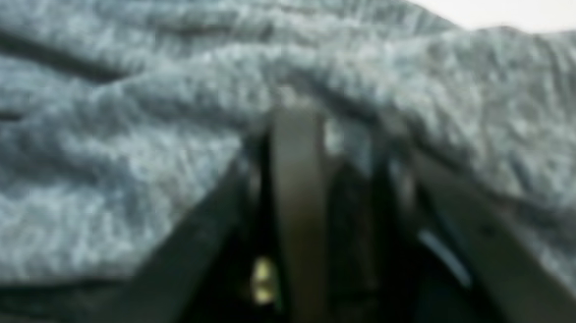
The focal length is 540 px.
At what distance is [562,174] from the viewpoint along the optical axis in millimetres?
105

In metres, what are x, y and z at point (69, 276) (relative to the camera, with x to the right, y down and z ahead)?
(-0.046, 0.025, 0.119)

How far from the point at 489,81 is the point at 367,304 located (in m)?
0.055

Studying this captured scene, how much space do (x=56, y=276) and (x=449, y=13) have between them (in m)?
0.115

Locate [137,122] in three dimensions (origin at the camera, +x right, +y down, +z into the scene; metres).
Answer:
(-0.034, -0.009, 0.130)

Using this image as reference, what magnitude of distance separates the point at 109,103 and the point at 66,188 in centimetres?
2.2

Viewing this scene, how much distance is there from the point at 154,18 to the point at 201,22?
13 millimetres

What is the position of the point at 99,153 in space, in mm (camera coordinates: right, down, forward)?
(-42, -2, 127)

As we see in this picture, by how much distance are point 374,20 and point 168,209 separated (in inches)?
2.59

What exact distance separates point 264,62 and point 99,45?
0.045m

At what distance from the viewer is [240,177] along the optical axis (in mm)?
96

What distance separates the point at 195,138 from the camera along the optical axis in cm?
12.7

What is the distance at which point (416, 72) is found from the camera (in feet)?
0.383

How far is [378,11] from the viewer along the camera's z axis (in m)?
0.132

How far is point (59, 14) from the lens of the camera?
147 mm

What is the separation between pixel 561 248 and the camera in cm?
10.3

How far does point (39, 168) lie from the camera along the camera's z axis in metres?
0.134

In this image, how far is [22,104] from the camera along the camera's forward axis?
0.142 meters
